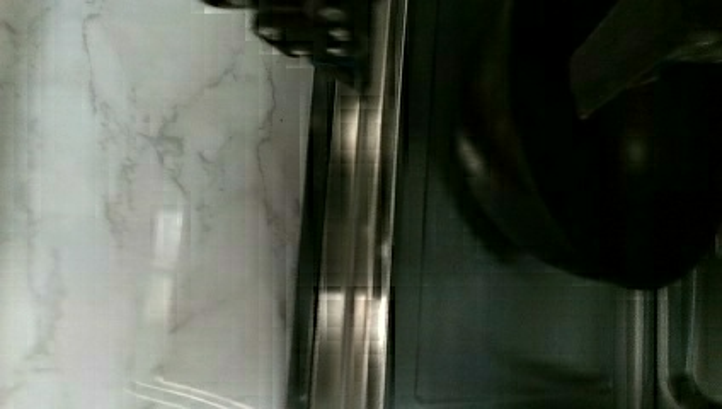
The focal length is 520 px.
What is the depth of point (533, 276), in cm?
29.1
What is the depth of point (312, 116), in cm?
22.9
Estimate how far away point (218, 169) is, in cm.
24.1
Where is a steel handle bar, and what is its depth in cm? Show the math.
Pixel: (358, 212)
Endpoints: (326, 202), (394, 206)
Apparent size = √((394 - 326)² + (206 - 202)²) = 68 px
Physical size ≈ 3.0 cm
Depth = focal length · physical size / apparent size = 520 · 3.0 / 68 = 22.9 cm
